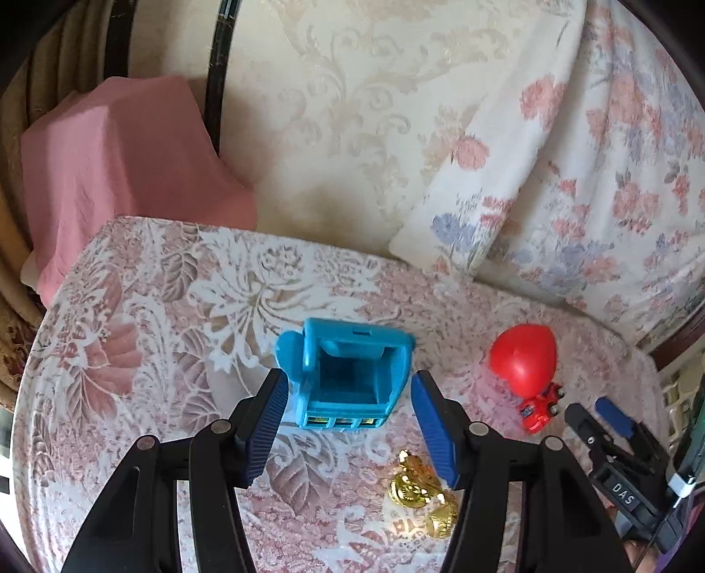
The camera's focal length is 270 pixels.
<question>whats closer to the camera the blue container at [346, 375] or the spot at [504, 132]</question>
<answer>The blue container at [346, 375]</answer>
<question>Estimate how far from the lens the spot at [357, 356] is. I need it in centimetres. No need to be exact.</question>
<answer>14 cm</answer>
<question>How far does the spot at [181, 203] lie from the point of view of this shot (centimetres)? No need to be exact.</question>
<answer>38 cm</answer>
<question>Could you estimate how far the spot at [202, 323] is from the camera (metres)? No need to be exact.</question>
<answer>0.19 m</answer>
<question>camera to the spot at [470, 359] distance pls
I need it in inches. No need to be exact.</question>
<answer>9 in</answer>
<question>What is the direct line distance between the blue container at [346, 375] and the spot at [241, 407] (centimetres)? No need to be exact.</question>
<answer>7 cm</answer>
